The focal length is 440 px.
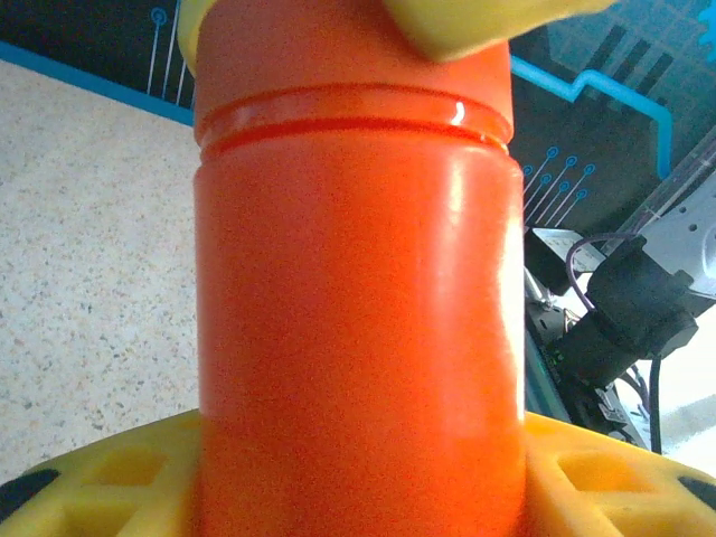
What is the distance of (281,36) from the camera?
0.162 feet

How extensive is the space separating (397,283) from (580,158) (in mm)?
708

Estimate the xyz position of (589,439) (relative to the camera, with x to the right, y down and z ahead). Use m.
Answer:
(0.037, 0.027, 0.069)

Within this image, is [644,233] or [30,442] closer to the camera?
[30,442]

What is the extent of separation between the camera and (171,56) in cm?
53.9

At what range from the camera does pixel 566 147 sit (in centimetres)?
64.0

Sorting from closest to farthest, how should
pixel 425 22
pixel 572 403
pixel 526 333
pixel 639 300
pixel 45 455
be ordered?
pixel 425 22 → pixel 45 455 → pixel 639 300 → pixel 572 403 → pixel 526 333

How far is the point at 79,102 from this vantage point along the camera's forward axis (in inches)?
18.61

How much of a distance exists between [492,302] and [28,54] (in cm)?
68.3

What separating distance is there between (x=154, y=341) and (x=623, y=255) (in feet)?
1.301

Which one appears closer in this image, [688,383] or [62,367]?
[62,367]

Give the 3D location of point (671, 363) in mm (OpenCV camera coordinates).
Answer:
(428, 130, 587)

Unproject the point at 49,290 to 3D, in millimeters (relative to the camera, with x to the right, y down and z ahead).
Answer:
(-204, 15, 286)

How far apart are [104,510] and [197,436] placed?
18 mm

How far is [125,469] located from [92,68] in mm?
630

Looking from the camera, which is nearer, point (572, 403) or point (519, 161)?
point (572, 403)

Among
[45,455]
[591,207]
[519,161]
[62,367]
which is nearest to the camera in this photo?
[45,455]

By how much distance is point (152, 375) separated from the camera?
0.271m

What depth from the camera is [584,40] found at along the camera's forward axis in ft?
1.816

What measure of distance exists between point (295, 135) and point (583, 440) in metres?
0.063

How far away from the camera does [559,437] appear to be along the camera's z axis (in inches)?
2.71

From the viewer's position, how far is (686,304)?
0.358m

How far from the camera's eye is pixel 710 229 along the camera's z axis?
0.341m
